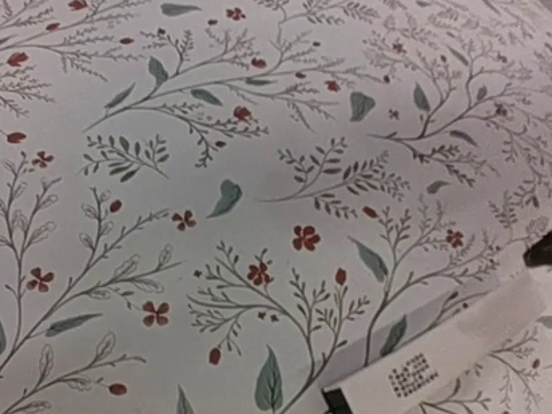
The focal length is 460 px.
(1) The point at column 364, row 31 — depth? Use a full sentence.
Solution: Looking through the camera, the point at column 364, row 31 is about 37.5 centimeters away.
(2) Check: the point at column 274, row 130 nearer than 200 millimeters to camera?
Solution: no
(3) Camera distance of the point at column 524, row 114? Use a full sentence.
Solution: Seen from the camera, the point at column 524, row 114 lies at a depth of 38.1 centimeters.
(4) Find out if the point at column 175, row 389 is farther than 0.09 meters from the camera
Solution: yes
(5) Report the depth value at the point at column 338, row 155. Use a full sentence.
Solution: The point at column 338, row 155 sits 29.3 centimeters from the camera.
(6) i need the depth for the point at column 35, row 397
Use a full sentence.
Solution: The camera is separated from the point at column 35, row 397 by 17.7 centimeters.
